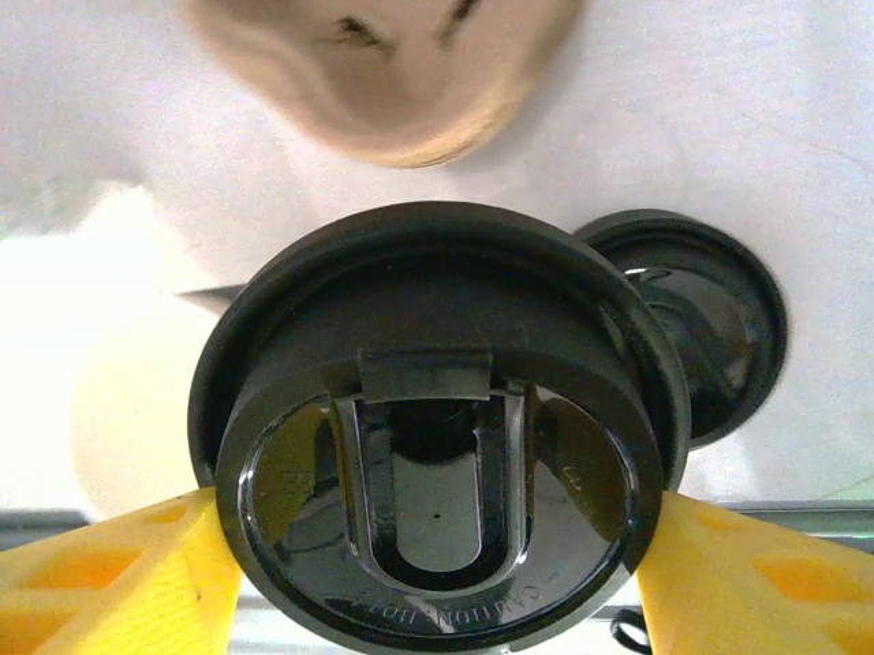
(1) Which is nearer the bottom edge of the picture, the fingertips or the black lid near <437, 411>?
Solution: the fingertips
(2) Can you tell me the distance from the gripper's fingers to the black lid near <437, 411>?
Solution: 2.7cm
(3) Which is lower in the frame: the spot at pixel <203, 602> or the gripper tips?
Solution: the spot at pixel <203, 602>
